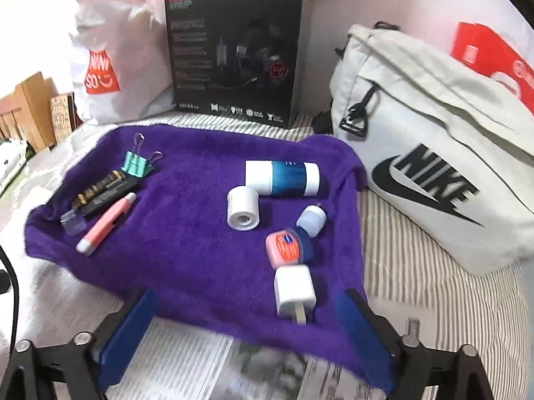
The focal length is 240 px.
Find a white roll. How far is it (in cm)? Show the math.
Position in the image: (242, 208)
Endpoints: (243, 186), (243, 231)
Apparent size = 231 − 186 = 45 px
Real size ≈ 4.2 cm
Distance = focal length × real size / apparent size = 240 × 4.2 / 45 = 22.4 cm
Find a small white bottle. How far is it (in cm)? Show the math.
Position in the image: (311, 220)
Endpoints: (302, 212), (322, 228)
Apparent size = √((322 − 302)² + (228 − 212)²) = 26 px
Real size ≈ 2.4 cm
Distance = focal length × real size / apparent size = 240 × 2.4 / 26 = 22.2 cm
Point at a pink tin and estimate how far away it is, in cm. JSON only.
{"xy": [286, 247], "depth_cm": 19.3}
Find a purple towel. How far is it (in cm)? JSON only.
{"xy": [184, 239], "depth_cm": 21.9}
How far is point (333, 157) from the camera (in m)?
0.253
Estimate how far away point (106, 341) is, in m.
0.063
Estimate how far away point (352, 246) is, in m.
0.182
